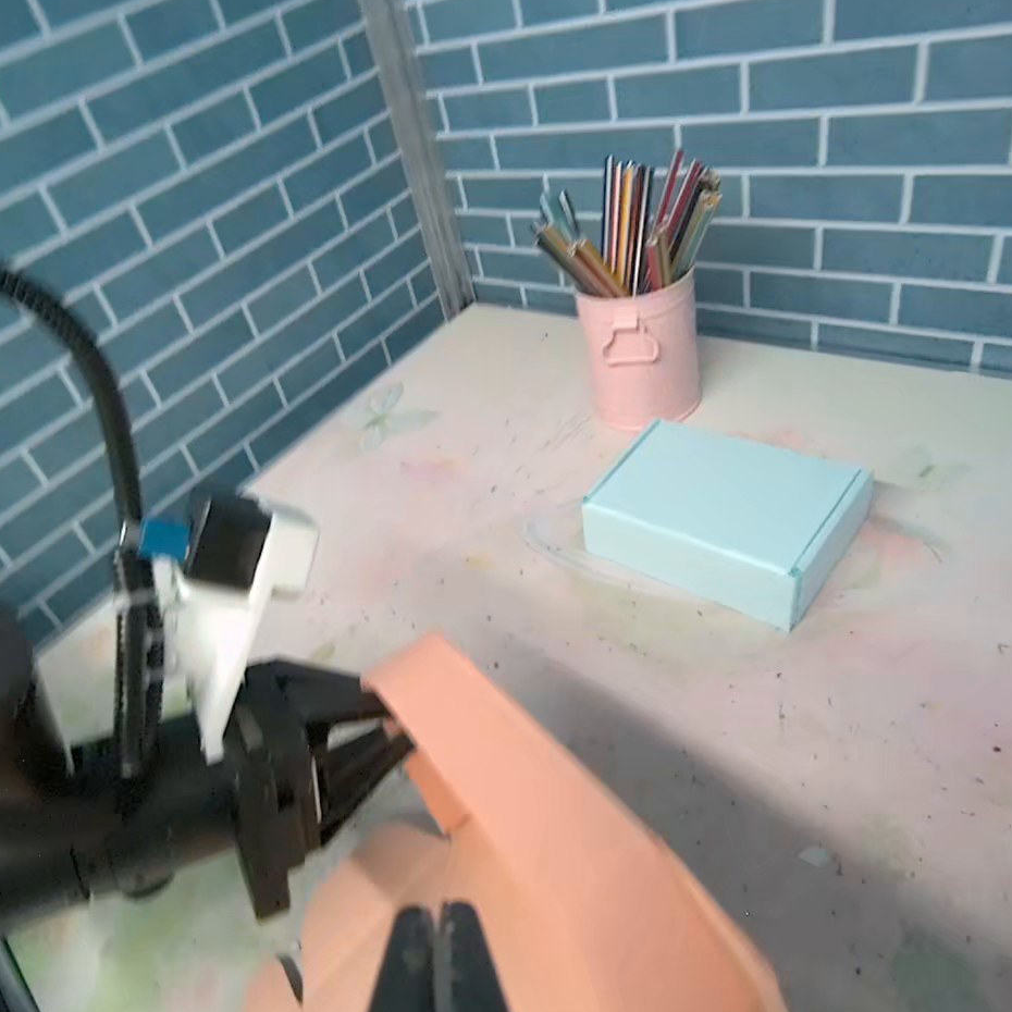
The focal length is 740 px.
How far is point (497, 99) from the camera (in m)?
0.770
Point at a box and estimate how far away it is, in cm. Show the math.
Pixel: (731, 516)
Opposite edges: (692, 592), (751, 441)
Size in the image = sqrt((751 - 692)^2 + (592 - 441)^2) = 162 px
Physical size: about 11.2 cm
Distance from the camera = focal length * physical size / size in the image = 740 * 11.2 / 162 = 51.2 cm
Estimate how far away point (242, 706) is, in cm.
29.5
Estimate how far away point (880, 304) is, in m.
0.623
